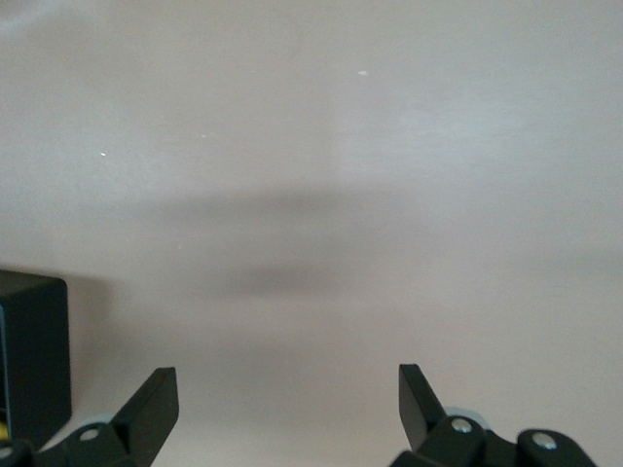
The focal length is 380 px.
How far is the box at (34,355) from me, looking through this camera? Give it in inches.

18.6 inches

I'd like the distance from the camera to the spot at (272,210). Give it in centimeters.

45.5 centimeters

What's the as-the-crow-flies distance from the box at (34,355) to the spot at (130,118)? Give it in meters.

0.324 meters

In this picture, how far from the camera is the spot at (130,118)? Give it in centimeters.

46.2 centimeters

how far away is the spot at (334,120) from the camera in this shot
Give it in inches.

16.7 inches

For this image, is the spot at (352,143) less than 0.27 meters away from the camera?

Nope

